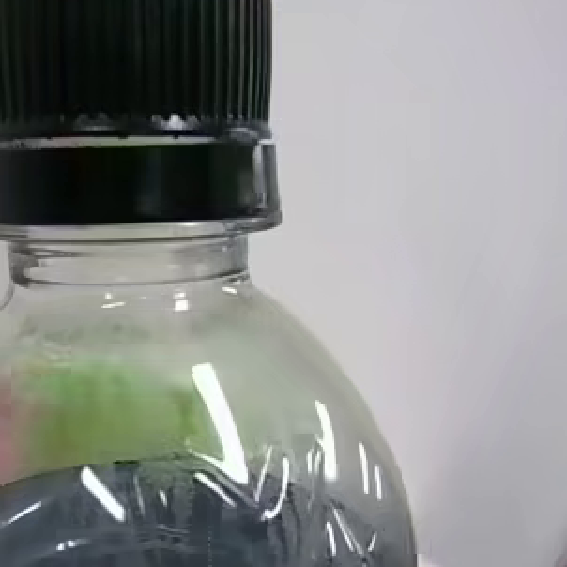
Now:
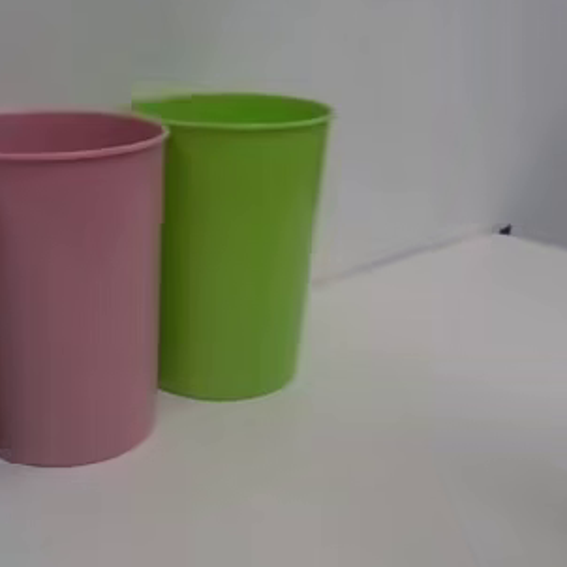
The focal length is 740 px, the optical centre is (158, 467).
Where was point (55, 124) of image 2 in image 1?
out of view
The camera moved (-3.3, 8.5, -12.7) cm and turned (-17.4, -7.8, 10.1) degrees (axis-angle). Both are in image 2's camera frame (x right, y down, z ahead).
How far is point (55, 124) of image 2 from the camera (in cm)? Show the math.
Match in image 1: out of view, so can't triangulate
Depth ~ 55.6 cm
